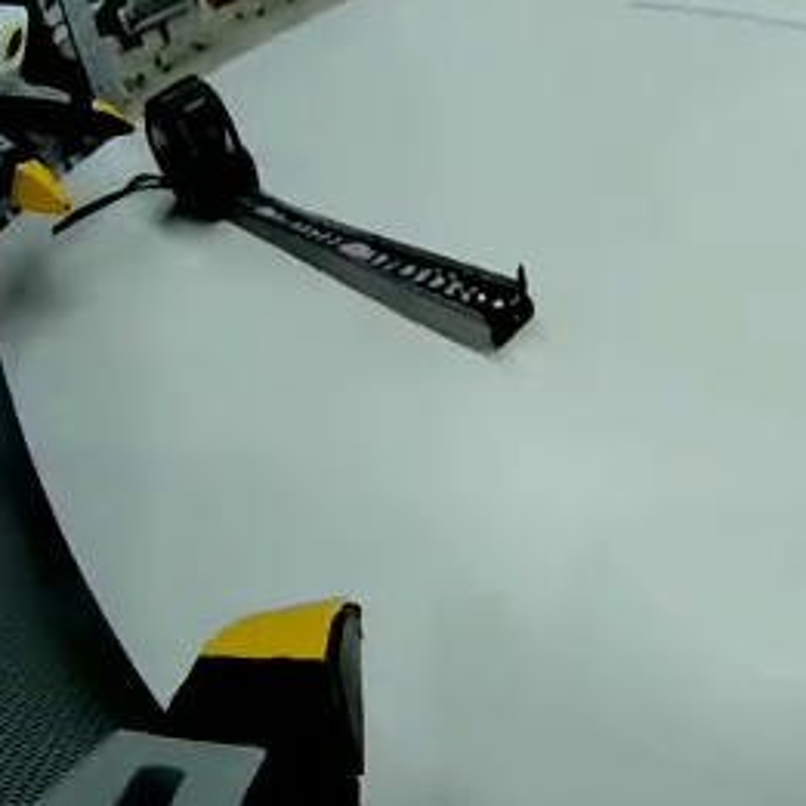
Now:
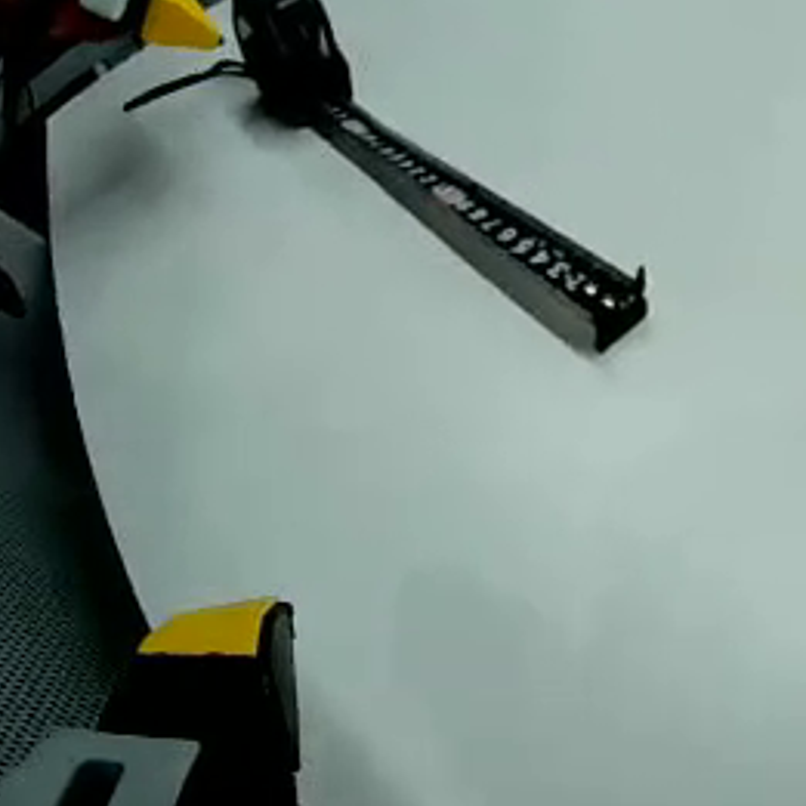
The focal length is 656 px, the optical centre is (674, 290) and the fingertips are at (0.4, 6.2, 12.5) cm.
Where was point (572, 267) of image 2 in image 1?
[465, 283]
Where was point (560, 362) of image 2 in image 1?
[463, 365]
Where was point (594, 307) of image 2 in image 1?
[487, 310]
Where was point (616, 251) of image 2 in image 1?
[499, 264]
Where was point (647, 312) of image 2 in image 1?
[535, 308]
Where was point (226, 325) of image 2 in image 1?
[171, 393]
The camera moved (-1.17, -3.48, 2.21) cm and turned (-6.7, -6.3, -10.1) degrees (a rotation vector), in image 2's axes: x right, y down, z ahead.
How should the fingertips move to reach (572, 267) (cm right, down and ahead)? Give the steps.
In image 1: (465, 283)
Lens distortion: small
With the camera's turn undone = (465, 283) rotated by (6.7, 6.3, 10.1) degrees = (551, 178)
Parallax in y = 178 − 267 = -89 px
Pixels from centre = 178 − 290 = -112 px
Depth = (focal length × move down − pixels from centre × move ahead) / parallax = (656 × (-3.48) − (-112) × 2.21) / (-89) = (-2282.88 − (-247.52)) / (-89) = -2035.36 / (-89) = 22.9 cm
Right of the camera = (x − centre x) × depth / focal length = (572 − 674) × 22.9 / 656 = -3.6 cm
Down from the camera = (y − centre y) × depth / focal length = (267 − 290) × 22.9 / 656 = -0.8 cm
From the fingertips = (right, down, depth) − fingertips = (-3.6, -0.8, 22.9) − (0.4, 6.2, 12.5) = (-4.0, -7.0, 10.4) cm
Is that point where the fingertips would close? no
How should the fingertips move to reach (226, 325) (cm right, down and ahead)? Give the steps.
In image 1: (171, 393)
Lens distortion: large, but it mostly cancels out here
With the camera's turn undone = (171, 393) rotated by (6.7, 6.3, 10.1) degrees = (276, 235)
Parallax in y = 235 − 325 = -90 px
Pixels from centre = 235 − 290 = -55 px
Depth = (focal length × move down − pixels from centre × move ahead) / parallax = (656 × (-3.48) − (-55) × 2.21) / (-90) = (-2282.88 − (-121.55)) / (-90) = -2161.33 / (-90) = 24.0 cm
Right of the camera ≈ -19.7 cm
Down from the camera ≈ 1.5 cm
From the fingertips = (right, down, depth) − fingertips = (-19.7, 1.5, 24.0) − (0.4, 6.2, 12.5) = (-20.1, -4.7, 11.5) cm
Is that point where the fingertips would close? no
